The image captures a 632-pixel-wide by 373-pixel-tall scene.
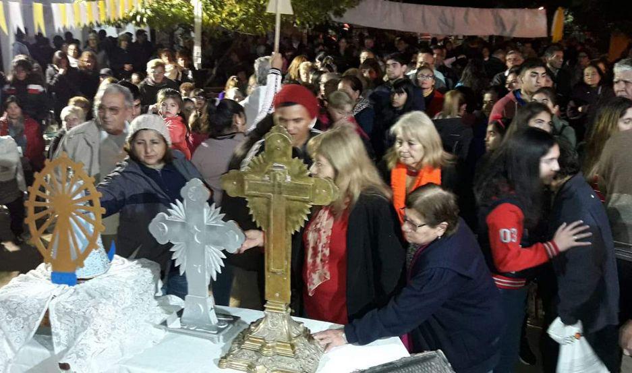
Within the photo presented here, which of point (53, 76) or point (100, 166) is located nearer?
point (100, 166)

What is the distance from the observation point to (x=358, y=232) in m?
2.72

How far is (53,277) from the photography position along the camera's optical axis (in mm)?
2359

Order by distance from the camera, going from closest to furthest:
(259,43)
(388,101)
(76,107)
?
(76,107), (388,101), (259,43)

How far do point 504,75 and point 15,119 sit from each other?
5.50 metres

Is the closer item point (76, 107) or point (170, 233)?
point (170, 233)

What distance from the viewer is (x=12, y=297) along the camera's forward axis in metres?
2.35

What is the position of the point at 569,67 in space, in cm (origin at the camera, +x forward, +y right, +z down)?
(1099, 412, -193)

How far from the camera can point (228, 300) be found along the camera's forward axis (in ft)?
13.7

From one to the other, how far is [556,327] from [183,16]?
6711 millimetres

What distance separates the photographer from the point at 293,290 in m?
3.94

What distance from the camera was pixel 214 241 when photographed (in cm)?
230

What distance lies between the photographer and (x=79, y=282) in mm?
2412

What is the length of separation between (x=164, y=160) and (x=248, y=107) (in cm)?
291

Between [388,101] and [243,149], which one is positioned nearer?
[243,149]

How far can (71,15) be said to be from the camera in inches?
348

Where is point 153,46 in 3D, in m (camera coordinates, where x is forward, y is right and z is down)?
(12.37, -2.97, -2.55)

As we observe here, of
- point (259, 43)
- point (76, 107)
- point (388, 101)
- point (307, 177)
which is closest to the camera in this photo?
point (307, 177)

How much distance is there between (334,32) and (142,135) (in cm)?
1713

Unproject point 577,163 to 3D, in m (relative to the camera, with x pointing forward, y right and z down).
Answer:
(3.24, 1.25, -0.11)

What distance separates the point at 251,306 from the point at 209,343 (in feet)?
9.02

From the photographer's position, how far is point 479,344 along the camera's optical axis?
2701mm

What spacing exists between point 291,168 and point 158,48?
10.7 meters
